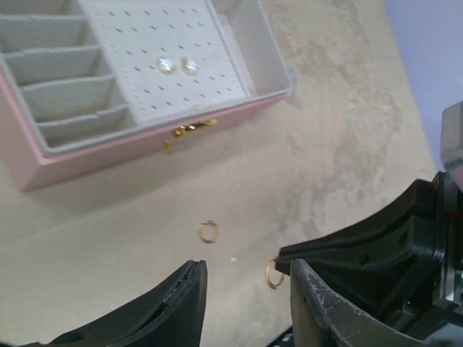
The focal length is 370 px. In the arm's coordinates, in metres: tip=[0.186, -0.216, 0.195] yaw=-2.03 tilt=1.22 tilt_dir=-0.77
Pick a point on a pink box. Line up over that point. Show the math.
Pink box: pixel (92, 92)
Spot straight below the gripper: (103, 287)
Error right in the picture: about -0.044 m
Error up in the picture: about 0.118 m
Picture right, in the arm's axes = (cos(yaw), sin(yaw)) = (cos(-2.03), sin(-2.03)) = (-0.443, -0.896)
Picture up, in the arm's axes = (-sin(yaw), cos(yaw)) = (0.896, -0.443)
Move = error right * picture right + error up * picture up = -0.044 * (-0.443, -0.896) + 0.118 * (0.896, -0.443) = (0.125, -0.013) m
New position = tip + move = (0.186, -0.216) + (0.125, -0.013) = (0.311, -0.229) m
Distance to move = sqrt(0.125^2 + (-0.013)^2) = 0.126 m
Lined up to begin with (within 0.02 m)? 0.126 >= 0.02, so no
